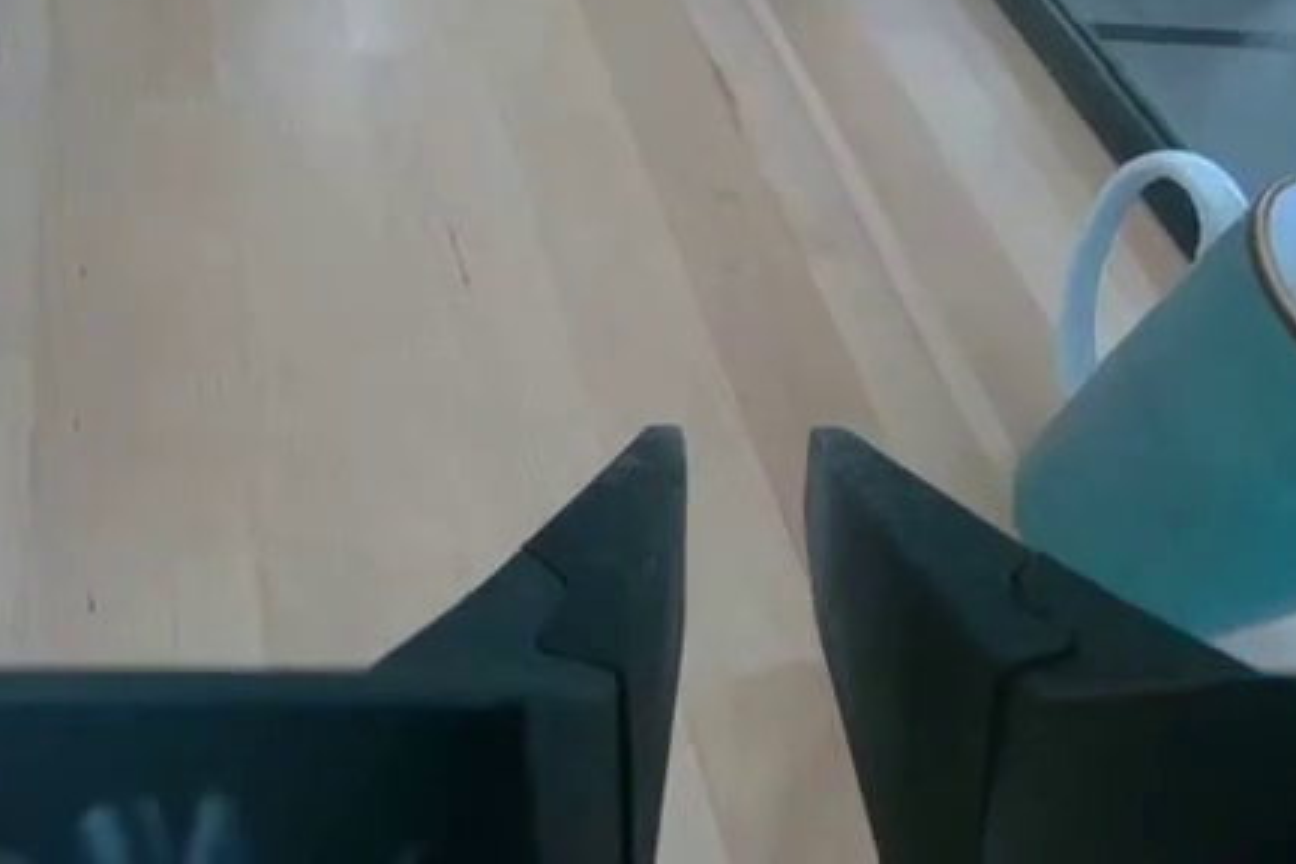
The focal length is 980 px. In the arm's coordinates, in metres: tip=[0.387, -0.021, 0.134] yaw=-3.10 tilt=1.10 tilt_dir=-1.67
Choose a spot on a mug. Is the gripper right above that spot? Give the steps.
Mug: at (1294, 427)
Going straight down, the gripper lands at: (528, 824)
Gap right in the picture ≈ 0.153 m
Gap up in the picture ≈ 0.069 m
Picture right, in the arm's axes = (cos(yaw), sin(yaw)) = (cos(-3.10), sin(-3.10)) = (-0.999, -0.042)
Picture up, in the arm's axes = (-sin(yaw), cos(yaw)) = (0.042, -0.999)
Move = gap right × picture right + gap up × picture up = 0.153 × (-0.999, -0.042) + 0.069 × (0.042, -0.999) = (-0.150, -0.075) m
Target = tip + move = (0.387, -0.021) + (-0.150, -0.075) = (0.237, -0.096) m
Length of the move = √((-0.150)² + (-0.075)²) = 0.168 m
Lined up (within 0.02 m)? 0.168 ≥ 0.02, so no
